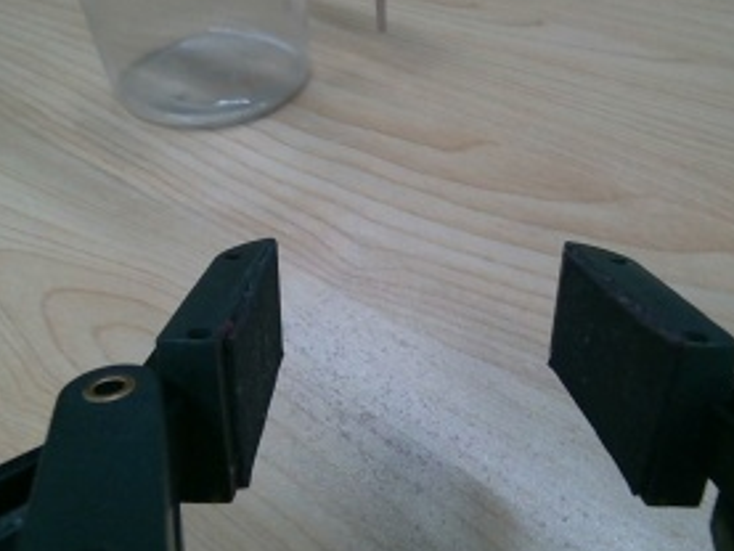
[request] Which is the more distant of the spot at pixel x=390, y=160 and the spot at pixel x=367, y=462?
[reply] the spot at pixel x=390, y=160
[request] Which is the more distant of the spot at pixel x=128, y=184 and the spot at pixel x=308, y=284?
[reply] the spot at pixel x=128, y=184
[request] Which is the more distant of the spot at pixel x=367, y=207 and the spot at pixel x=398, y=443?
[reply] the spot at pixel x=367, y=207
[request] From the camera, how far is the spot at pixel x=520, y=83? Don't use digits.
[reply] twenty-three centimetres
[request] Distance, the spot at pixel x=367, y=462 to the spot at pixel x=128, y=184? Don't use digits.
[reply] twelve centimetres
